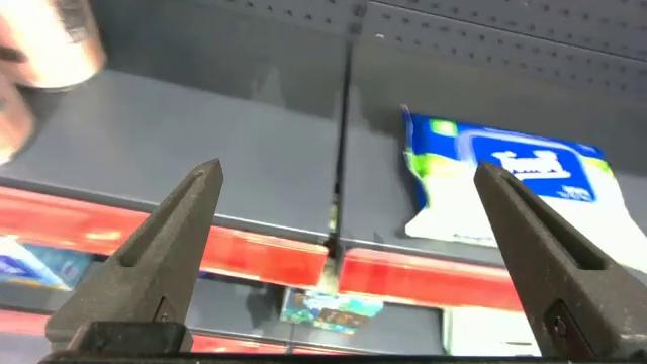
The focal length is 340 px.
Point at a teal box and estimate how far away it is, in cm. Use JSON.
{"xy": [336, 312], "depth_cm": 50.9}
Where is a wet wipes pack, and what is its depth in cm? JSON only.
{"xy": [560, 167], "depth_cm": 27.8}
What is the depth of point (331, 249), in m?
0.26
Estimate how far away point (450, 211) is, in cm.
24.8
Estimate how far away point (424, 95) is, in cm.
39.1
